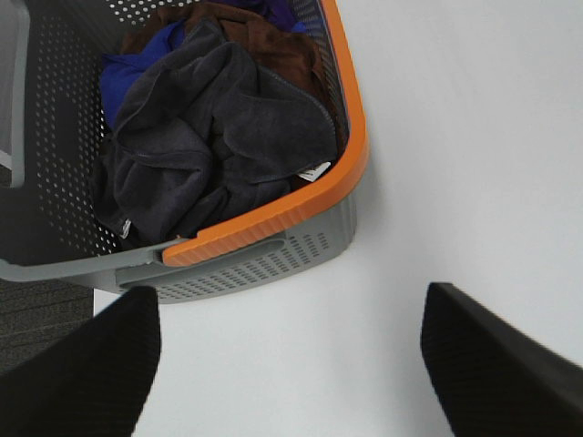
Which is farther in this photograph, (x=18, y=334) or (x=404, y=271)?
(x=18, y=334)

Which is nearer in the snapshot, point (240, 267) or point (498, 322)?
point (498, 322)

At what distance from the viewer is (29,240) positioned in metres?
0.329

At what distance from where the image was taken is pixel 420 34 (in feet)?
1.715

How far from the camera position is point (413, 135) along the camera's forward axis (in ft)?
1.558

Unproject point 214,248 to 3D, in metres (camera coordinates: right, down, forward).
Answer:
(-0.045, 0.030, 0.268)

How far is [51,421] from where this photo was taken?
68mm

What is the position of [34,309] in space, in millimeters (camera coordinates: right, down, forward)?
(-712, 308, 1266)

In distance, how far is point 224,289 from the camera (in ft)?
1.343

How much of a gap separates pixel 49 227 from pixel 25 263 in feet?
0.189

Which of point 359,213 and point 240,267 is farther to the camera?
point 359,213

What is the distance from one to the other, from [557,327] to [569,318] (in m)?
0.014

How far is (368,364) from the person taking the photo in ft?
1.304

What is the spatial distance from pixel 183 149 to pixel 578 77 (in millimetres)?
405

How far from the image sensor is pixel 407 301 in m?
0.411

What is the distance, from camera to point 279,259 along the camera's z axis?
0.363 meters

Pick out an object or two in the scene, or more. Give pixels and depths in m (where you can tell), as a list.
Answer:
- small white tag [315, 171]
- brown cloth [273, 42]: 0.447 m
- blue cloth [137, 68]: 0.484 m
- dark charcoal towel [209, 137]: 0.440 m
